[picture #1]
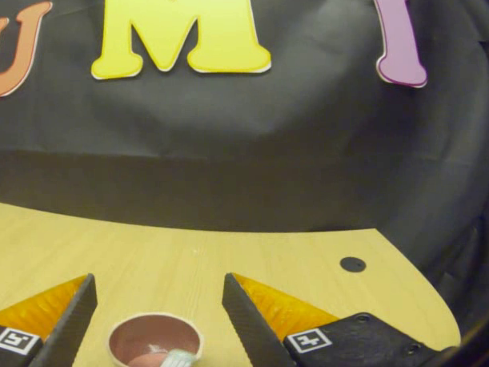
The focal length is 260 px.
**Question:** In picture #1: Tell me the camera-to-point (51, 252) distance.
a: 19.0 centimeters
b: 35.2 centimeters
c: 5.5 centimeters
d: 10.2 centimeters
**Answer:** b

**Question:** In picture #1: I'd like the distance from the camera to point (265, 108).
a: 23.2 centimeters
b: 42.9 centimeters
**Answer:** b

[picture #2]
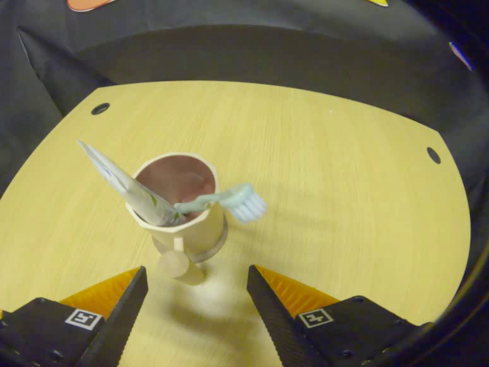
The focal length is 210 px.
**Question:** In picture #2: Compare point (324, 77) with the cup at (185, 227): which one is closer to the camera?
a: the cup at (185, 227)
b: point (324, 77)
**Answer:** a

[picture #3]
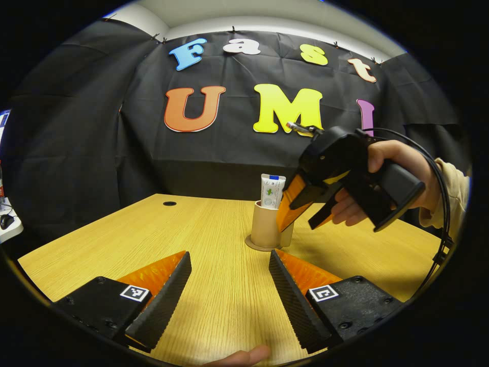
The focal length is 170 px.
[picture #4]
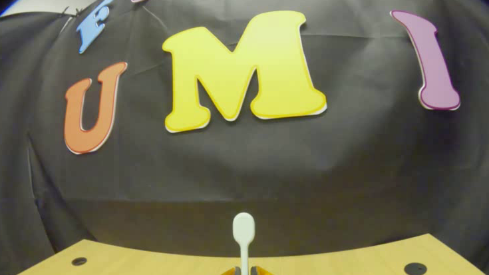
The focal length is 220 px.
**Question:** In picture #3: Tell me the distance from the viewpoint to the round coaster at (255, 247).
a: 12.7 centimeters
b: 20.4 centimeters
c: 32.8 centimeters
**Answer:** c

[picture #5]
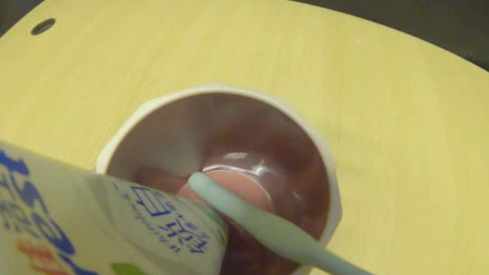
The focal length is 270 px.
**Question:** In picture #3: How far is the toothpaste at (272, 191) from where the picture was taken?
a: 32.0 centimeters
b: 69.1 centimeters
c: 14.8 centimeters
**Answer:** a

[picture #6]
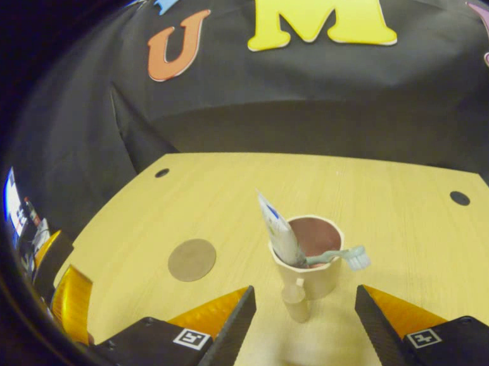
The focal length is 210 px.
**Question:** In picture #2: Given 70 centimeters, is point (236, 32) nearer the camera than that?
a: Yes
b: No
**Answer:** a

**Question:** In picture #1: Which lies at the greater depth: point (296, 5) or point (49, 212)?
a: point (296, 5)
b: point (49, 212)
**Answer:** b

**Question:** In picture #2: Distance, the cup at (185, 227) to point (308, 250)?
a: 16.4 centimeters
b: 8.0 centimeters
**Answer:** a

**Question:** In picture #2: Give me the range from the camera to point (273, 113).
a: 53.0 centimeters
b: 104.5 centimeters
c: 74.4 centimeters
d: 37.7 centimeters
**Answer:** d

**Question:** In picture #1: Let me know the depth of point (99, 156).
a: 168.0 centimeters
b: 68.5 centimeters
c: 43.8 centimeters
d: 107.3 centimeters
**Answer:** c

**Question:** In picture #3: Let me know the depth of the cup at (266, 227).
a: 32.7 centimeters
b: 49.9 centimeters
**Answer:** a

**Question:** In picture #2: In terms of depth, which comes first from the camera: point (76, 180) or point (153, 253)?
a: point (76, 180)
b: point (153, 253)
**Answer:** b

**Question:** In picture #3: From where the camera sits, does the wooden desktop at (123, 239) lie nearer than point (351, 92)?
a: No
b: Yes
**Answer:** b

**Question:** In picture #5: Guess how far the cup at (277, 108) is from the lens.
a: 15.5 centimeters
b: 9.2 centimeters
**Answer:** b

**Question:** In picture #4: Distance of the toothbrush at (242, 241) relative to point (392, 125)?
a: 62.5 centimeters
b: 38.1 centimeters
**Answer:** b

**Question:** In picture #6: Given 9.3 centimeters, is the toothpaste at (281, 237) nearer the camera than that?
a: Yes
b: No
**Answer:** b

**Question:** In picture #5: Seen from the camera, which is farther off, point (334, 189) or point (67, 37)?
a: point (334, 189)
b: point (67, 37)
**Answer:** b

